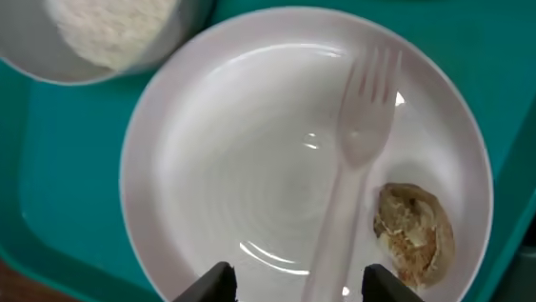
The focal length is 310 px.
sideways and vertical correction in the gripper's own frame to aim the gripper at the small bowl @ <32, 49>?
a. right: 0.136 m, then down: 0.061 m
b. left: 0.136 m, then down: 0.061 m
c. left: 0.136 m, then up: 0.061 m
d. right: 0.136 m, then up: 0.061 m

c.

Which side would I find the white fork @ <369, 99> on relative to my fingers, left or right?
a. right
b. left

a.

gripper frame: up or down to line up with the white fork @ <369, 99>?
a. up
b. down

a.

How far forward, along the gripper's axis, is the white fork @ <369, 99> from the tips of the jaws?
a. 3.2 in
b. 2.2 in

a.

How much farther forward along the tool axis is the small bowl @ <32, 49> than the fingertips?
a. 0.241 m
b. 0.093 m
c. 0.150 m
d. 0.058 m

b.

